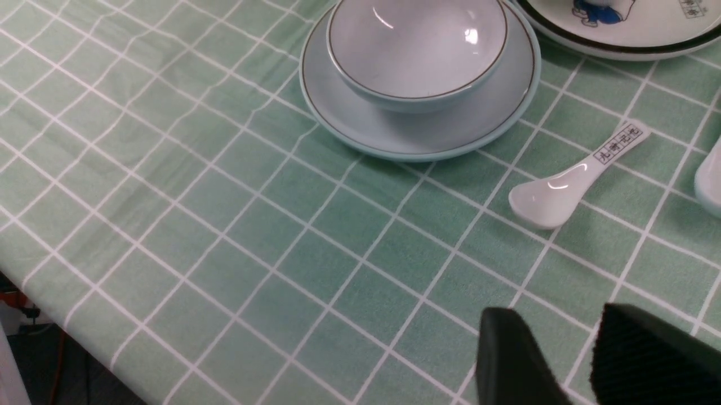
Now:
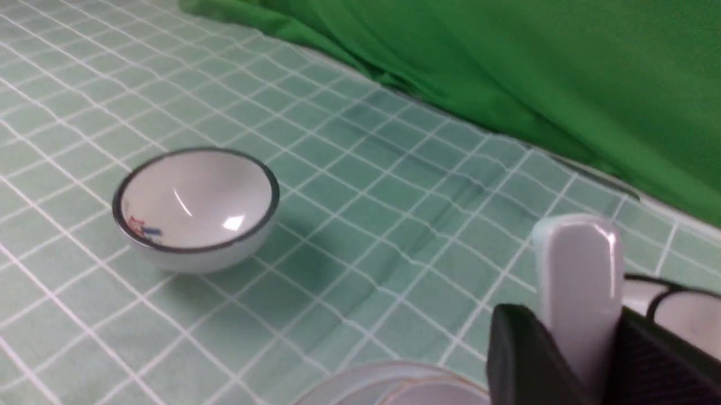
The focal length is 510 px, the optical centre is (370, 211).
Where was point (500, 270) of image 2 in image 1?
out of view
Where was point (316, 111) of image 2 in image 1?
out of view
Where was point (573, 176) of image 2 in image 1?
out of view
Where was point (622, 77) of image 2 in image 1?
out of view
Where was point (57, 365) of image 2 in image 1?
[172, 24]
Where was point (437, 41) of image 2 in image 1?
out of view
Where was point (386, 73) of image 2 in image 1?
out of view
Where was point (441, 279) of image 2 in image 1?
out of view
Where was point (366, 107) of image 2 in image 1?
out of view
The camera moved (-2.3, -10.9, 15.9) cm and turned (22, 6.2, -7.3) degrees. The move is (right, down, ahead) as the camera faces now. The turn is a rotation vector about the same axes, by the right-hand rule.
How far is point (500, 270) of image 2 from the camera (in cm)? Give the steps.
Match in image 1: out of view, so can't triangulate
Depth by eye: about 40.7 cm
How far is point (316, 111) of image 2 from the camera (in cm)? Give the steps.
Match in image 1: out of view, so can't triangulate
Depth by eye: about 55.1 cm
